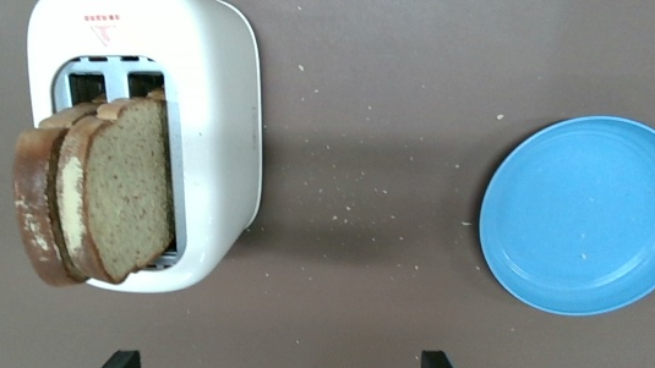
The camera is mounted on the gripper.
In a 1x2 grid whose cells are indexed by increasing x, which cell contains the blue plate at (590, 212), column 0 or column 1?

column 1

To find the blue plate at (590, 212) in a copy of this photo flipped top-to-bottom, should you look on the right or left?

right

